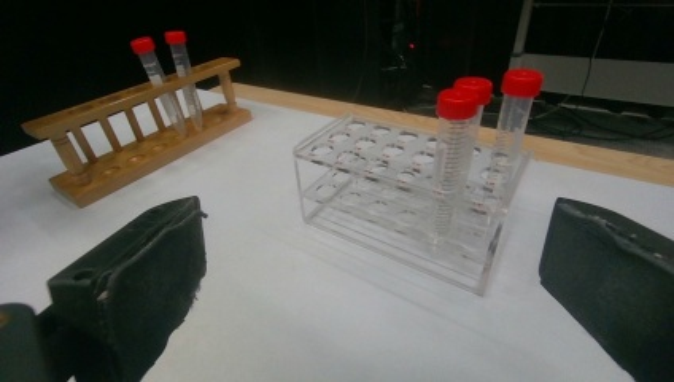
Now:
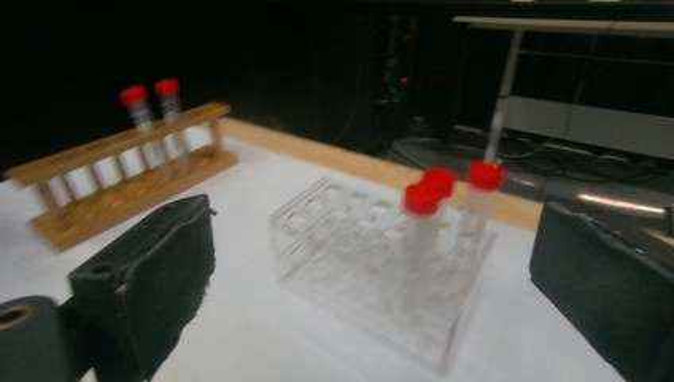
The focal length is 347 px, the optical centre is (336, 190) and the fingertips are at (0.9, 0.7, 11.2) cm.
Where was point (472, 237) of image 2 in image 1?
[507, 158]
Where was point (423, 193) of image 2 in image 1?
[460, 96]
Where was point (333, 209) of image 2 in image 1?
[358, 139]
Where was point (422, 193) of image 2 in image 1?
[458, 96]
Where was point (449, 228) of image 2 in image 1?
[482, 149]
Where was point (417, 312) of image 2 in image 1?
[452, 234]
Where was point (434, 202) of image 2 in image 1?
[472, 105]
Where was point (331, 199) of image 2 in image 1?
[355, 131]
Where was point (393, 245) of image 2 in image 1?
[423, 169]
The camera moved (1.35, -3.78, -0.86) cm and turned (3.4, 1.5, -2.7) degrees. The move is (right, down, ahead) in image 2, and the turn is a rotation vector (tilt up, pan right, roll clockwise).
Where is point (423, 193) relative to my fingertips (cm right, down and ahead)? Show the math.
Match in image 1: (460, 96)
Lens distortion: small
With the camera's turn undone = (460, 96) rotated by (-3.4, -1.5, 2.7) degrees = (452, 124)
Parallax in y = 124 - 193 = -69 px
Pixels from centre = 124 - 190 = -66 px
Depth = (focal length × move down - pixels from centre × move ahead) / parallax = (347 × (-3.78) - (-66) × (-0.86)) / (-69) = (-1311.66 - 56.76) / (-69) = -1368.42 / (-69) = 19.8 cm
Right of the camera = (x - centre x) × depth / focal length = (423 - 336) × 19.8 / 347 = 5.0 cm
Down from the camera = (y - centre y) × depth / focal length = (193 - 190) × 19.8 / 347 = 0.2 cm
Offset = (right, down, depth) - fingertips = (5.0, 0.2, 19.8) - (0.9, 0.7, 11.2) = (4.1, -0.5, 8.6) cm
Between the fingers? no
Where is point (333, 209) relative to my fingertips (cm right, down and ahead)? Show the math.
Match in image 1: (358, 139)
Lens distortion: small
With the camera's turn undone = (358, 139) rotated by (-3.4, -1.5, 2.7) degrees = (351, 161)
Parallax in y = 161 - 209 = -48 px
Pixels from centre = 161 - 190 = -29 px
Depth = (focal length × move down - pixels from centre × move ahead) / parallax = (347 × (-3.78) - (-29) × (-0.86)) / (-48) = (-1311.66 - 24.94) / (-48) = -1336.6 / (-48) = 27.8 cm
Right of the camera = (x - centre x) × depth / focal length = (333 - 336) × 27.8 / 347 = -0.2 cm
Down from the camera = (y - centre y) × depth / focal length = (209 - 190) × 27.8 / 347 = 1.5 cm
Offset = (right, down, depth) - fingertips = (-0.2, 1.5, 27.8) - (0.9, 0.7, 11.2) = (-1.1, 0.8, 16.6) cm
Between the fingers? no
